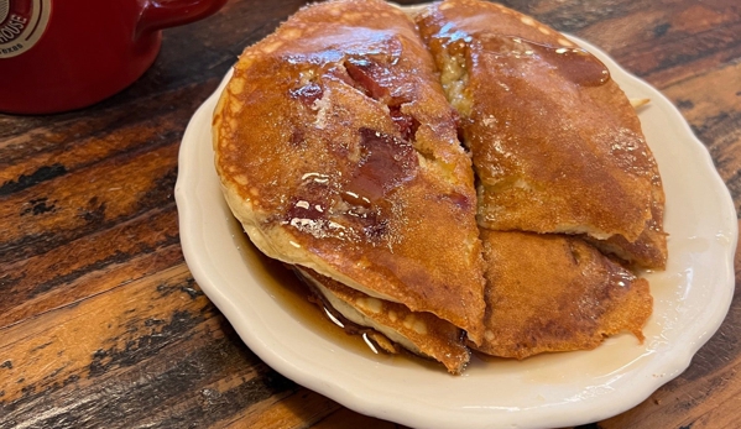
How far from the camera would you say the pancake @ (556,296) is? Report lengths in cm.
roughly 38.1 centimetres
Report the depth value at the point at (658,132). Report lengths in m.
roughly 0.463 metres
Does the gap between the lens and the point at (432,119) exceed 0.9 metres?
no
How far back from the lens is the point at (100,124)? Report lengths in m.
roughly 0.471 metres
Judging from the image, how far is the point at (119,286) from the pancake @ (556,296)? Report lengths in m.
roughly 0.196 metres
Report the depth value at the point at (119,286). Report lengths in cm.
roughly 40.0 centimetres
